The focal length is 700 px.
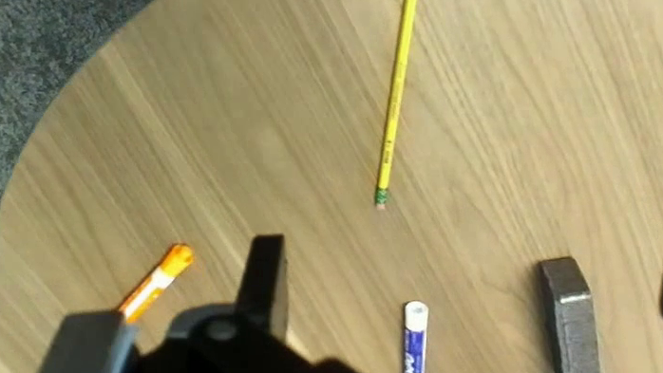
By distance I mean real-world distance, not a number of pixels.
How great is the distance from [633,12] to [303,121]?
24.5cm

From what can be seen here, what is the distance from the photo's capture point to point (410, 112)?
1.696 feet

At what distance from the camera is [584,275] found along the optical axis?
573 millimetres

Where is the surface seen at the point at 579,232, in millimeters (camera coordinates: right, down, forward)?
(200, 37, 554)

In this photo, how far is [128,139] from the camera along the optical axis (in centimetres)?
54.8

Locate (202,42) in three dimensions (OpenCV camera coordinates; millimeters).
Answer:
(-92, -104, 506)

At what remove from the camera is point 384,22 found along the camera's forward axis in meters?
0.488

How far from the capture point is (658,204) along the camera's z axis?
0.539m

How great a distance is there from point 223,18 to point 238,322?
410mm

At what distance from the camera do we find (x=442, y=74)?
0.502 metres

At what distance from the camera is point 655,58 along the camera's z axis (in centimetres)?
48.6

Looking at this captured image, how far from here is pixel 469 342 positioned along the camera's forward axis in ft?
2.017

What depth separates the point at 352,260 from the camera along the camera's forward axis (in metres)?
0.580

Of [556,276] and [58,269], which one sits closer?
[556,276]

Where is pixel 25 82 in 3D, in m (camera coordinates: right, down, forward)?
(-0.593, -0.203, 1.377)

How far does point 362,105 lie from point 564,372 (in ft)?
0.888

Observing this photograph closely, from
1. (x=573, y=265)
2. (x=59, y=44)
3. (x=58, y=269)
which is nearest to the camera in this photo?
(x=573, y=265)

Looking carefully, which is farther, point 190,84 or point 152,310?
point 152,310

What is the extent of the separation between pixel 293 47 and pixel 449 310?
0.263m

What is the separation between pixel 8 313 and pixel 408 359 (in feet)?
1.187

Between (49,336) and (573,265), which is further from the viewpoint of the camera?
(49,336)

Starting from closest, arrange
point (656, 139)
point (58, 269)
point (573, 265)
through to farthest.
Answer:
1. point (656, 139)
2. point (573, 265)
3. point (58, 269)

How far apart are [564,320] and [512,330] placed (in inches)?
3.09
